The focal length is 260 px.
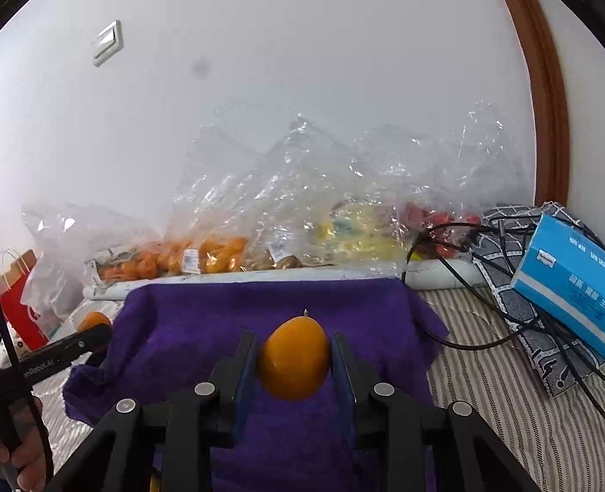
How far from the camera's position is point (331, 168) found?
0.332m

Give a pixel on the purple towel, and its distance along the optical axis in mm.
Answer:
[204, 322], 286 mm

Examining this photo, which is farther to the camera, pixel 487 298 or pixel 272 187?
pixel 272 187

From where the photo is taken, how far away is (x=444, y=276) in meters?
0.256

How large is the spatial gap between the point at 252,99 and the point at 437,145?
29.6 centimetres

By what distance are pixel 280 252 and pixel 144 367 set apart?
0.217 meters

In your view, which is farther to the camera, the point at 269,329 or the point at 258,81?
the point at 258,81

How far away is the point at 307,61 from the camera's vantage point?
33.4cm

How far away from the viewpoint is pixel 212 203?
39.4 cm

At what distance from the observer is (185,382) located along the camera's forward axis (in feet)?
0.688

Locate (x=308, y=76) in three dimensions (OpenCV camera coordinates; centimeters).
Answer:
(1.1, -26.0, 34.5)

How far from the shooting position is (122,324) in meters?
0.264

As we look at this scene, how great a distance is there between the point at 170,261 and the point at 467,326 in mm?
450

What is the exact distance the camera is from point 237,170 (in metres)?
0.376

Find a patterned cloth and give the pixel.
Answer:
(547, 349)

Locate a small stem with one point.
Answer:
(306, 313)

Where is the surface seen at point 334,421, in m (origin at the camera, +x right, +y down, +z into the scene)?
(0.023, 0.123, 0.156)

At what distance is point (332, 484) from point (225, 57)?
0.526 metres

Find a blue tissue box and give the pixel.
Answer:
(577, 280)

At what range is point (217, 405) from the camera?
66 mm

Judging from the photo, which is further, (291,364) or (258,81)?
(258,81)
